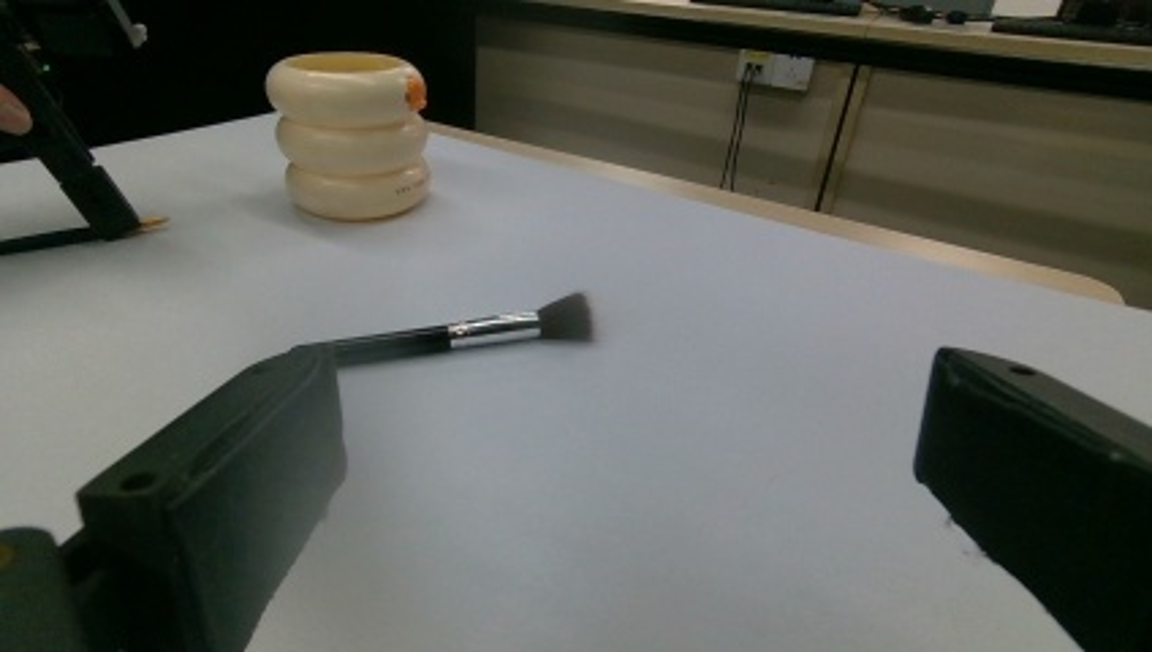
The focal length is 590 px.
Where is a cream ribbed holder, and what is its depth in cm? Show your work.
Location: (346, 96)
Edges: (277, 138), (426, 133)
Size in the image = sqrt((426 - 277)^2 + (138 - 133)^2) = 149 px
Actual size: about 9.8 cm
Distance = focal length * actual size / size in the image = 590 * 9.8 / 149 = 38.8 cm
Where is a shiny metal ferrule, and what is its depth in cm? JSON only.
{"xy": [509, 327], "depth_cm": 29.8}
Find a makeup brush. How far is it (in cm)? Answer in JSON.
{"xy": [561, 319], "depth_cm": 30.4}
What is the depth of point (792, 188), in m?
1.507
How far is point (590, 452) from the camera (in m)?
0.239
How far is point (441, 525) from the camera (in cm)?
20.5
